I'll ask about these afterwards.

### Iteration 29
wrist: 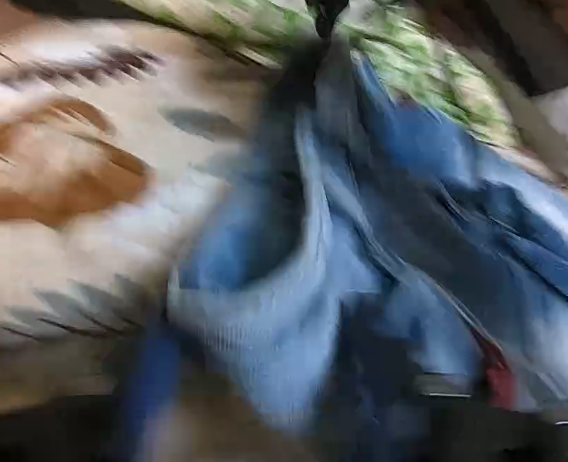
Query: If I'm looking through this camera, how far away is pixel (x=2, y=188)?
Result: 18.3 centimetres
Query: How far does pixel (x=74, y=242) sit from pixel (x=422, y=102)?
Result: 42.9 centimetres
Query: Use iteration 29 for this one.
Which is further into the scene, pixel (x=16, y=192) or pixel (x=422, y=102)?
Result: Pixel (x=422, y=102)

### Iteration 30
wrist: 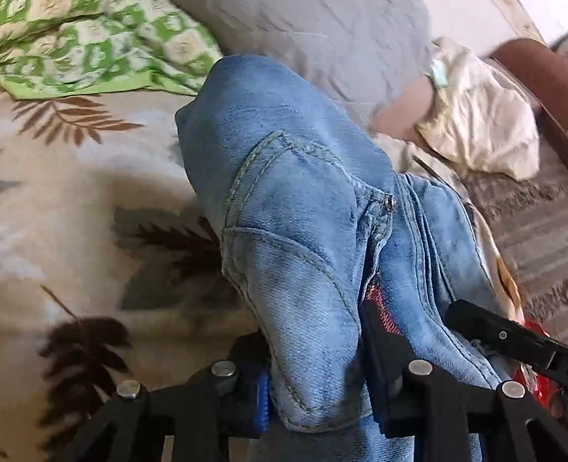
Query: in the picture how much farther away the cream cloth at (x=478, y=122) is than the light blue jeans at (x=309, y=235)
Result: 53.6 centimetres
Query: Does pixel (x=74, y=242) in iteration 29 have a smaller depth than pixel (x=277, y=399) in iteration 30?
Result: No
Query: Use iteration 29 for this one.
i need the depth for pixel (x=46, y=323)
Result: 14.9 centimetres
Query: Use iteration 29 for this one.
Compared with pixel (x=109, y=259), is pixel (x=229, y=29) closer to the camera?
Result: No
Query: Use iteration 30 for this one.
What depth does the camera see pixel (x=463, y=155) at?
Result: 67.5 centimetres
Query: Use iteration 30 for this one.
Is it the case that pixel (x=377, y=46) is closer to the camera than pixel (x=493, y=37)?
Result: Yes
